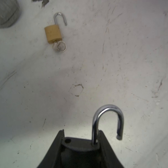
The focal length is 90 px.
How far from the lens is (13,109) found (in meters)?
0.152

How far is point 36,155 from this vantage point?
148 millimetres

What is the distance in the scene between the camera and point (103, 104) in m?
0.161

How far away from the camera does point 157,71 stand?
0.563ft

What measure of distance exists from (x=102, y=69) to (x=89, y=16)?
3.78 inches

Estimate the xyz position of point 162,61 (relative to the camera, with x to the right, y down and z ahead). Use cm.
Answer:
(14.1, -3.8, 17.4)

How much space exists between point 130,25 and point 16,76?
0.220 meters

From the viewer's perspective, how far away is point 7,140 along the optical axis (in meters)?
0.147

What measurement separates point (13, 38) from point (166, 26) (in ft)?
0.916

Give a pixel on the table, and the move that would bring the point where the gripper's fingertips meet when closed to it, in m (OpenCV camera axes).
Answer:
[138, 73], offset (0.099, -0.068, 0.074)

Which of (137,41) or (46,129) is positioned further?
(137,41)

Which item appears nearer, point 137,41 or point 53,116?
point 53,116

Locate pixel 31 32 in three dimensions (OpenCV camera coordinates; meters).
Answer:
(-0.093, -0.085, 0.164)

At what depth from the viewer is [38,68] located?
160mm

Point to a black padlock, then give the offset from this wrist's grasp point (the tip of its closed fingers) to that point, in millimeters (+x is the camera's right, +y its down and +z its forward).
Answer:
[80, 146], offset (1, -3, -19)

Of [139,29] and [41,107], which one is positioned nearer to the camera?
[41,107]

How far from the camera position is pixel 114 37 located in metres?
0.172

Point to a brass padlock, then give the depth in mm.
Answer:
(53, 33), 155 mm

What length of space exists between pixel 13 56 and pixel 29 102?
8.0 cm

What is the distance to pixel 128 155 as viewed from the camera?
0.156m
